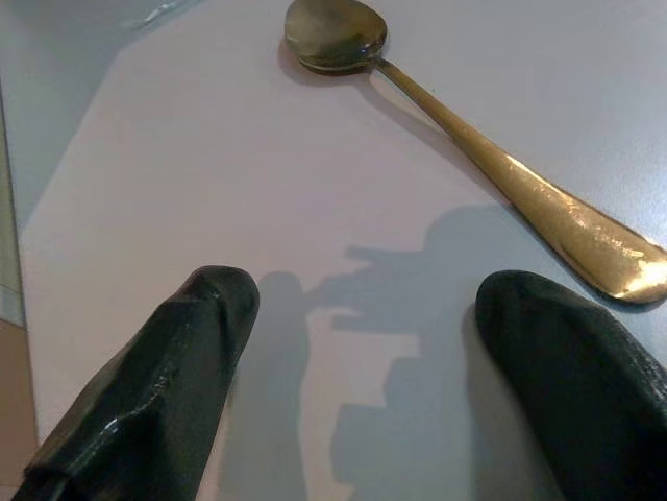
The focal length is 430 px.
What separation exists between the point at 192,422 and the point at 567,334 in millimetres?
64

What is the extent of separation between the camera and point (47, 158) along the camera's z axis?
0.19 m

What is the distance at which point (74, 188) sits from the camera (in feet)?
0.56

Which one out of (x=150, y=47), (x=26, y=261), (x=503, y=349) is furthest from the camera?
(x=150, y=47)

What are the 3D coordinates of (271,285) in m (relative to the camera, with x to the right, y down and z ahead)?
(-0.019, 0.010, 0.120)

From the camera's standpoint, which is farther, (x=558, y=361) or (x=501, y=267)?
(x=501, y=267)

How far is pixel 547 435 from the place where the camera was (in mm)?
75

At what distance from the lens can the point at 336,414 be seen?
98 mm

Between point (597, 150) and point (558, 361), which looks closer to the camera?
point (558, 361)

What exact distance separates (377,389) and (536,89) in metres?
0.10

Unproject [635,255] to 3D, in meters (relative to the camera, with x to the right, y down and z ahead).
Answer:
(0.069, 0.001, 0.098)

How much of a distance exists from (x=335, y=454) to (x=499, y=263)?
0.06m

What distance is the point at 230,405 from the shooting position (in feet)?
0.34

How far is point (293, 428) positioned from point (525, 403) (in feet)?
0.17

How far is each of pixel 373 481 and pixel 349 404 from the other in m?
0.02

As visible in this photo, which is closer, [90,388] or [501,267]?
[90,388]

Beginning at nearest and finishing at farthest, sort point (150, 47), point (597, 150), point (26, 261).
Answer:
1. point (597, 150)
2. point (26, 261)
3. point (150, 47)

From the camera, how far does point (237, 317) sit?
0.09 meters

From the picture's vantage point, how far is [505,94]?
0.441ft

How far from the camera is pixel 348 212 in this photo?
0.13m

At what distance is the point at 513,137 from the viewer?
0.13 meters

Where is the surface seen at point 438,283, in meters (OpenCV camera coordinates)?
(0.026, 0.009, 0.110)
